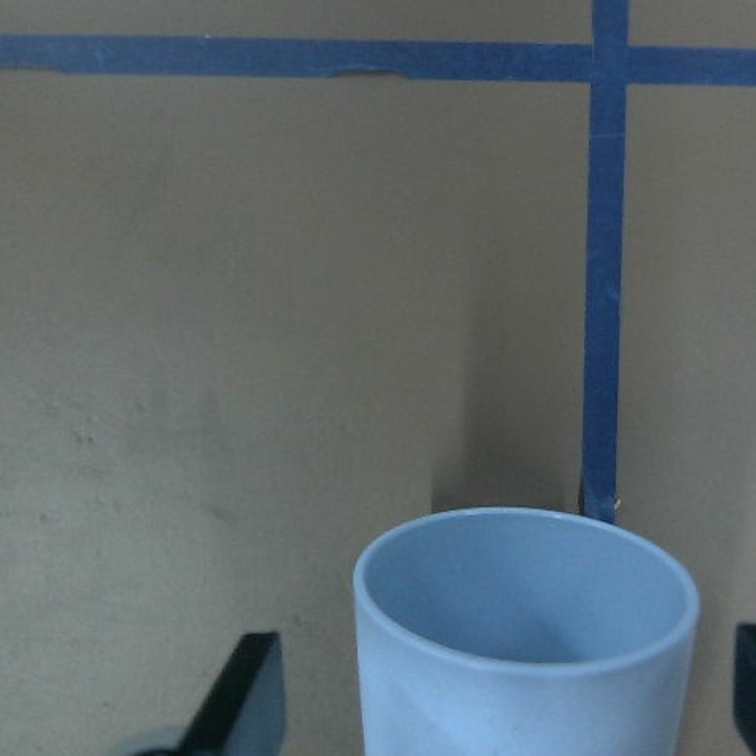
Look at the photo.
The small pale-blue plastic cup at [520, 630] lies ahead of the gripper tips, along the gripper axis, by 1.4 in.
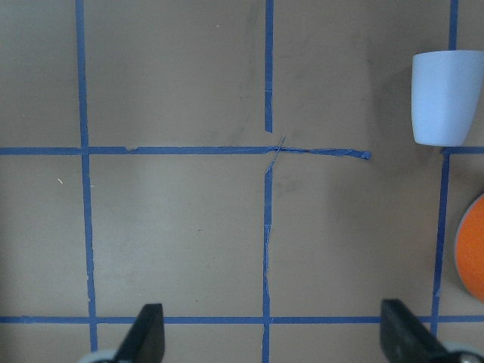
The small pale-blue plastic cup at [448, 77] lies ahead of the gripper tips, along the gripper axis, by 9.9 in.
